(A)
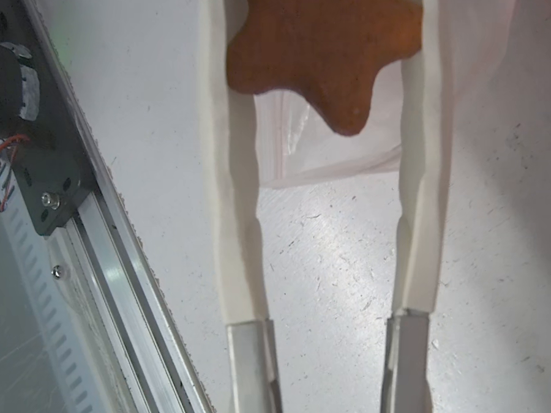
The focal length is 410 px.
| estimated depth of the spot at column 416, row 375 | 6.5 centimeters |
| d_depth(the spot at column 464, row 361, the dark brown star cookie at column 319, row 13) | 6.3 centimeters |
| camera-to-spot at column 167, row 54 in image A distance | 26.6 centimeters |
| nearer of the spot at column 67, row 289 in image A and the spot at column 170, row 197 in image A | the spot at column 170, row 197 in image A |
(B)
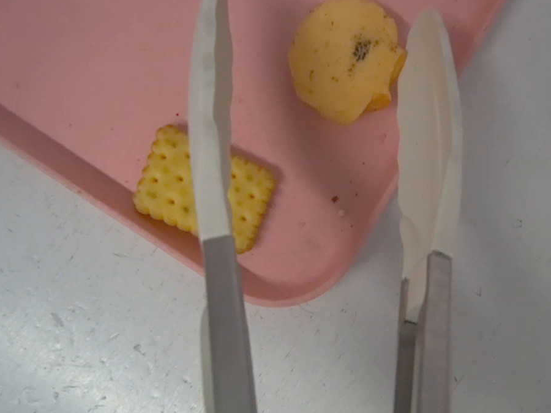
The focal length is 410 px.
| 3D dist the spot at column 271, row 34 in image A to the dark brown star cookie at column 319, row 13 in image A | 1.2 centimeters |
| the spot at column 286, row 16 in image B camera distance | 17.6 centimeters |
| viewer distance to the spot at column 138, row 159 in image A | 27.1 centimeters |
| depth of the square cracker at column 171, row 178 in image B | 15.9 centimeters |
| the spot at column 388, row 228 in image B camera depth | 17.0 centimeters |
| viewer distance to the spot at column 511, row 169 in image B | 17.7 centimeters |
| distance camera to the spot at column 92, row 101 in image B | 17.1 centimeters |
